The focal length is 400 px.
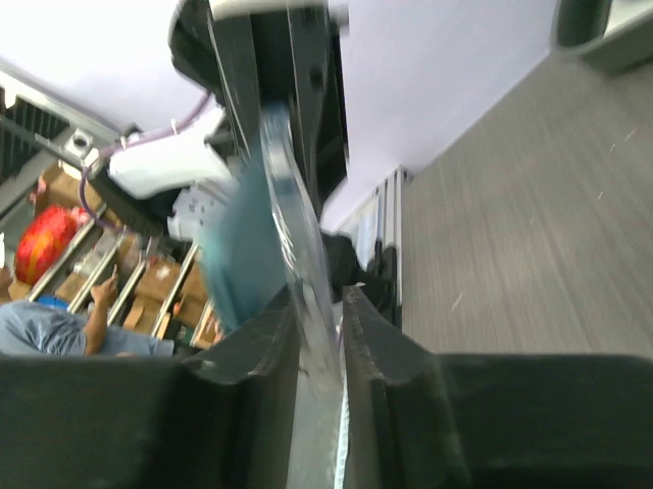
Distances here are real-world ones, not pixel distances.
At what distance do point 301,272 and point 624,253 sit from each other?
0.330 metres

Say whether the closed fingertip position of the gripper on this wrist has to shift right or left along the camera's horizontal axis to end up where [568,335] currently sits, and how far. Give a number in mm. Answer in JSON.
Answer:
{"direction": "right", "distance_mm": 209}

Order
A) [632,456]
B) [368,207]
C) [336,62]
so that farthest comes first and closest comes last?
[368,207] > [336,62] > [632,456]

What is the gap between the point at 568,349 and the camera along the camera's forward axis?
0.334 meters

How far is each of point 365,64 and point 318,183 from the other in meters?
0.526

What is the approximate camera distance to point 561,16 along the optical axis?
467 millimetres

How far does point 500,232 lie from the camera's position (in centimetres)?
47.2

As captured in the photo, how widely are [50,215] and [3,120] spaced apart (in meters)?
3.270

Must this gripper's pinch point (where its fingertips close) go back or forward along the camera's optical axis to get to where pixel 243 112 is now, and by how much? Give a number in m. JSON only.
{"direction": "forward", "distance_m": 0.053}

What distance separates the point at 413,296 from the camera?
22.16 inches

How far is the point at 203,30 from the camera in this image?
27.8cm

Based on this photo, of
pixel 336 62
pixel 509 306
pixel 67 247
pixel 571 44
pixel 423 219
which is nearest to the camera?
pixel 336 62

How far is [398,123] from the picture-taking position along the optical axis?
747 mm

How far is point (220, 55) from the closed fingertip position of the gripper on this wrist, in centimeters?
13.9

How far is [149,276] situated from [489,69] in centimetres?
365.8

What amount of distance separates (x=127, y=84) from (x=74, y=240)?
325.5 centimetres

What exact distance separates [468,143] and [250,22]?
1.651 ft

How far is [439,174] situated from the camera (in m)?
0.664

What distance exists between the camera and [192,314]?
12.337 feet

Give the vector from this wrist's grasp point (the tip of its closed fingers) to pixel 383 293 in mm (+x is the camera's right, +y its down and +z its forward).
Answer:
(84, 56, 444)

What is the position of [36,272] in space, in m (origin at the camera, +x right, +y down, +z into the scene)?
(-2.339, 0.228, 3.168)

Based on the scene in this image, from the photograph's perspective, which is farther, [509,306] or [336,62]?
[509,306]

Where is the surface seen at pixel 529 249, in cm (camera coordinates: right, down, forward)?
(21.4, 0.5, 42.4)

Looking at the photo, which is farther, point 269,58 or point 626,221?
point 626,221

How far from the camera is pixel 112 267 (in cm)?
357.0

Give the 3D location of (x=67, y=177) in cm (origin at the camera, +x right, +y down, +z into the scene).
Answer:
(-236.0, -60.3, 358.9)
